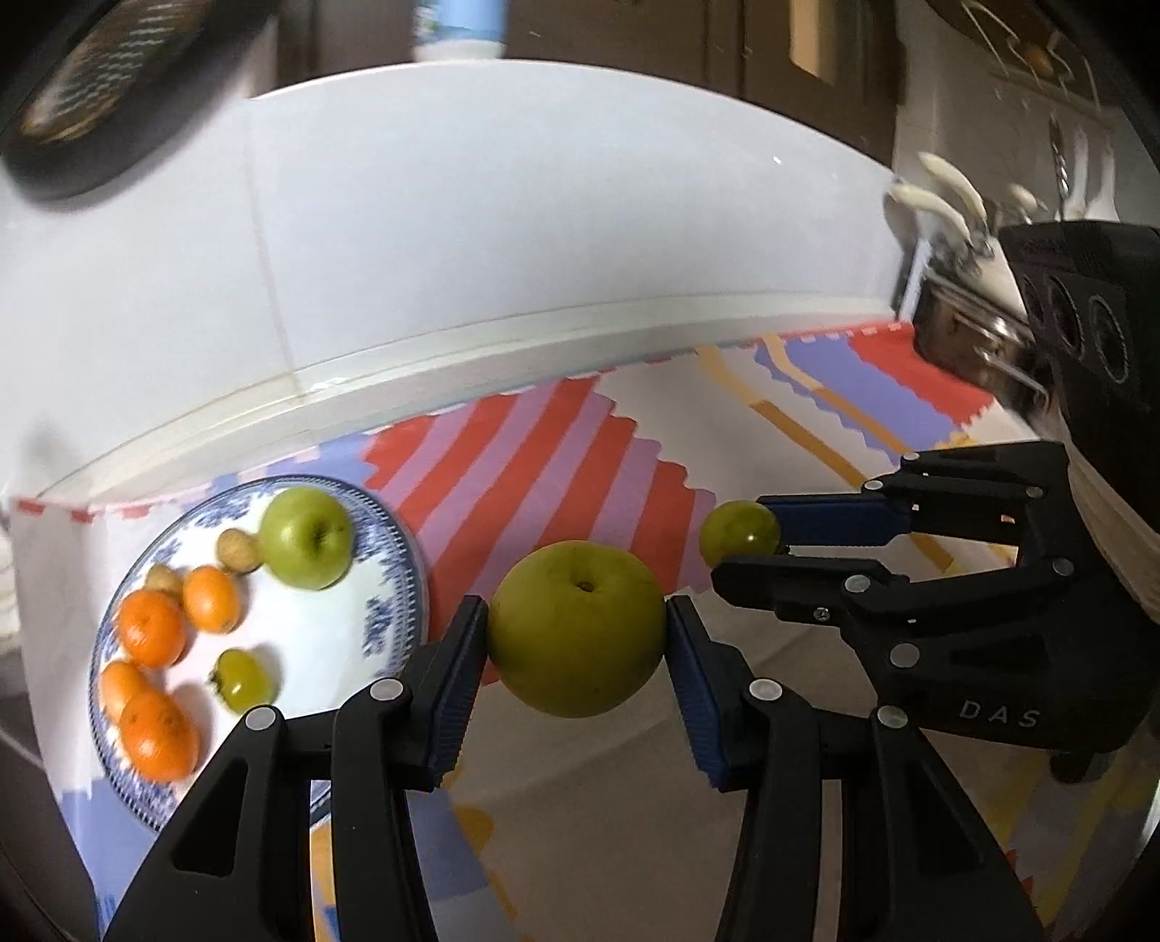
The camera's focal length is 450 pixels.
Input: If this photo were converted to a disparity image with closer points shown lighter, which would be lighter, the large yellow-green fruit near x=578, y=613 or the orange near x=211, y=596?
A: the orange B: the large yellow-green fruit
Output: B
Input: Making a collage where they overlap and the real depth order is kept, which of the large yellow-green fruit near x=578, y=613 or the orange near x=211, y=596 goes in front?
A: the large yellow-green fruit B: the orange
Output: A
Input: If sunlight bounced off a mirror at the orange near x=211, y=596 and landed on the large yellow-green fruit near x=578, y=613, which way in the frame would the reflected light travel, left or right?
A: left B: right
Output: B
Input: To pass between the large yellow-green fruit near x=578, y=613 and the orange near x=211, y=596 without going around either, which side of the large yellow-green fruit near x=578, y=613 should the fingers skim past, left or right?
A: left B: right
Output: A
